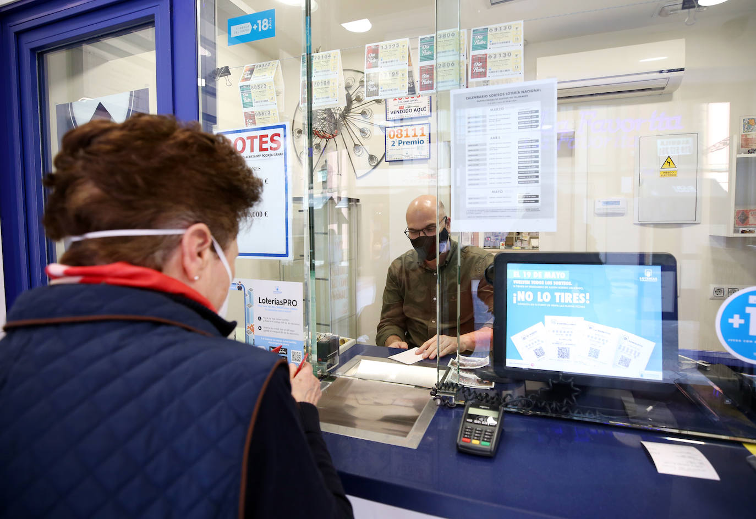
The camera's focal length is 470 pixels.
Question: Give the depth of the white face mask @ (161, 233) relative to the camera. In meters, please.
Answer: Approx. 0.582 m.

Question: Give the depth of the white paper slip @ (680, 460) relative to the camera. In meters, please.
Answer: Approx. 0.748 m.

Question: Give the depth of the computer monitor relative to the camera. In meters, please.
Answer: Approx. 0.889 m.

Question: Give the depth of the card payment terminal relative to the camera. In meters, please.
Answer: Approx. 0.806 m.

